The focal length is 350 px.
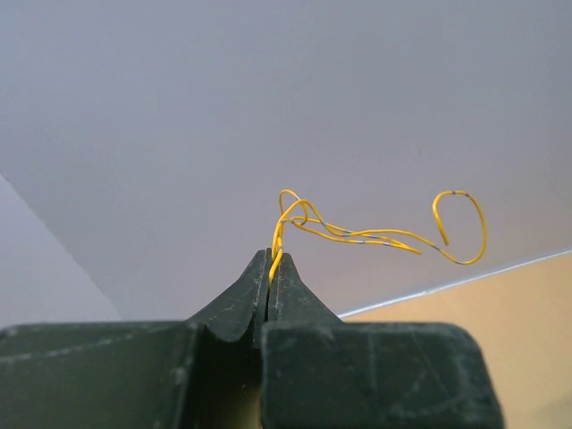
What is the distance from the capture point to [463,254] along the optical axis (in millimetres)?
719

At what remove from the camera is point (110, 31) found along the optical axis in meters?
0.444

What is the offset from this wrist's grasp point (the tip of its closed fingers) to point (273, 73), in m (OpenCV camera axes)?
(-0.015, -0.224, 0.347)

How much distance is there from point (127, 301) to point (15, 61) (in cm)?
44.2

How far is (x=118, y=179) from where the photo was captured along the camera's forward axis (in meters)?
0.553

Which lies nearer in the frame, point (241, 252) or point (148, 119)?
point (148, 119)

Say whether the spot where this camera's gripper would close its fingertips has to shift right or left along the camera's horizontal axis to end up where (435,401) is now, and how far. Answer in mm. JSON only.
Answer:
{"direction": "right", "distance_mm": 18}

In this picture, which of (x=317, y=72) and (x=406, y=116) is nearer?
(x=317, y=72)

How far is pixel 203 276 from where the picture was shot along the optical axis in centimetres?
67.6

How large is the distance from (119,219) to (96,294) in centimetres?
17.4

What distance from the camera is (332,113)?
0.538 m

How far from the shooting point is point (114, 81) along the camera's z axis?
1.563 feet

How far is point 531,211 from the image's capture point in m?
0.680

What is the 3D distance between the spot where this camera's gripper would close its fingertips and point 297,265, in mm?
547

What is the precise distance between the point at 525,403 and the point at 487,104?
470 mm

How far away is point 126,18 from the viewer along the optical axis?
439mm

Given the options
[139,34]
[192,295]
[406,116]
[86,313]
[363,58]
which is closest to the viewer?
[139,34]

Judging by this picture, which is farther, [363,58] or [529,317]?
[529,317]

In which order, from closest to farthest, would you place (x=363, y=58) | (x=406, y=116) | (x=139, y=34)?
1. (x=139, y=34)
2. (x=363, y=58)
3. (x=406, y=116)

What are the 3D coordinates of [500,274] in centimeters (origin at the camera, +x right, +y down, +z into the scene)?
(45.3, 11.8, 73.9)

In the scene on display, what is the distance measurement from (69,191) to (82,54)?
8.48 inches

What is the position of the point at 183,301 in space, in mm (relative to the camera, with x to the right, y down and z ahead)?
(-212, 166, 706)

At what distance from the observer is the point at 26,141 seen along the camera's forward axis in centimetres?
50.5

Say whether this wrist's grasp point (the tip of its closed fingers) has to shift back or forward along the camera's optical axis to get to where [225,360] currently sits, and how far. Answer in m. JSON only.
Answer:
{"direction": "back", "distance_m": 0.102}

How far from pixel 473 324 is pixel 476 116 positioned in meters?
0.384

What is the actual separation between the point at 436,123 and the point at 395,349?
23.92 inches

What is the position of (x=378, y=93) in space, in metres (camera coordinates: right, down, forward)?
(0.137, -0.192, 0.532)
